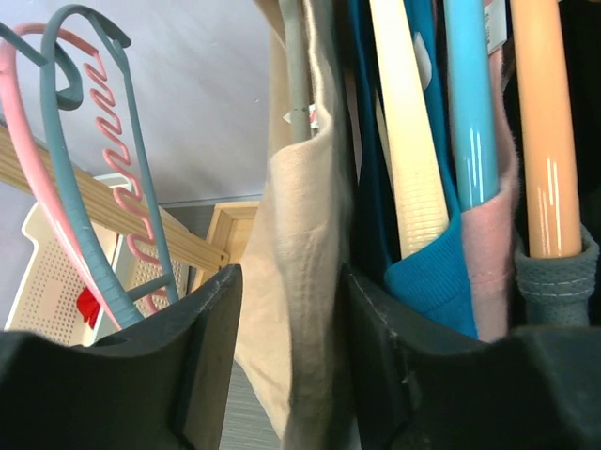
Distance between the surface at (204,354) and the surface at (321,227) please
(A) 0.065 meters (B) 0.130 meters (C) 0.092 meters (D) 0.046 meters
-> (D) 0.046 meters
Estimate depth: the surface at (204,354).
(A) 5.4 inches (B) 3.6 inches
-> (B) 3.6 inches
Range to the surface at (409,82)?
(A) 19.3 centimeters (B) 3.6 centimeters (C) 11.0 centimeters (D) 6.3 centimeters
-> (C) 11.0 centimeters
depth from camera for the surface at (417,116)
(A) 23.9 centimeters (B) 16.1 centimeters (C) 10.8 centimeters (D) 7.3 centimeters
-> (C) 10.8 centimeters
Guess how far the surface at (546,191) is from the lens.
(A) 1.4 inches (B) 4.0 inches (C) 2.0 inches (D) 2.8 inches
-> (B) 4.0 inches
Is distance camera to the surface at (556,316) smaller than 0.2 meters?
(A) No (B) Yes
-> (B) Yes
